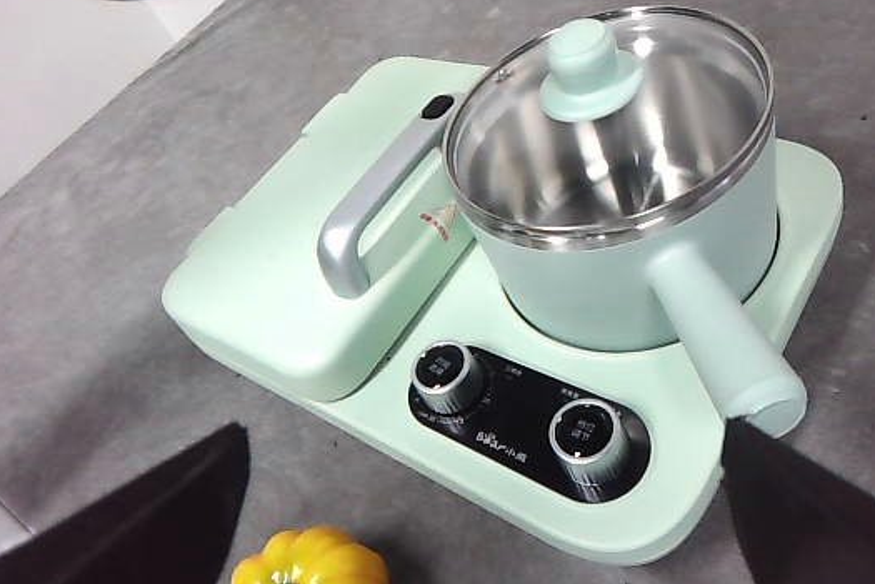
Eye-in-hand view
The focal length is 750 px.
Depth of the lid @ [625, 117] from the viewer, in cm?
36.2
